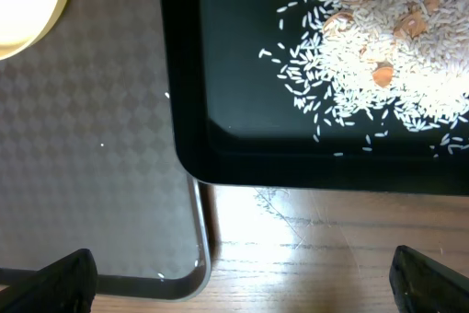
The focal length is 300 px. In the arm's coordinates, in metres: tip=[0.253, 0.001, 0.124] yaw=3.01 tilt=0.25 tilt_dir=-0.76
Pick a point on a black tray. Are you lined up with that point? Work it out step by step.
Black tray: pixel (246, 145)
Going straight down, the gripper lands at: (273, 164)
Error right in the picture ≈ -0.022 m
Error up in the picture ≈ 0.010 m
Picture right, in the arm's axes = (cos(yaw), sin(yaw)) = (cos(3.01), sin(3.01)) = (-0.991, 0.131)
Picture up, in the arm's axes = (-sin(yaw), cos(yaw)) = (-0.131, -0.991)
Move = error right * picture right + error up * picture up = -0.022 * (-0.991, 0.131) + 0.010 * (-0.131, -0.991) = (0.020, -0.013) m
Target = tip + move = (0.253, 0.001) + (0.020, -0.013) = (0.273, -0.012) m
Length of the move = sqrt(0.020^2 + (-0.013)^2) = 0.024 m
Lined up (within 0.02 m)? 0.024 >= 0.02, so no
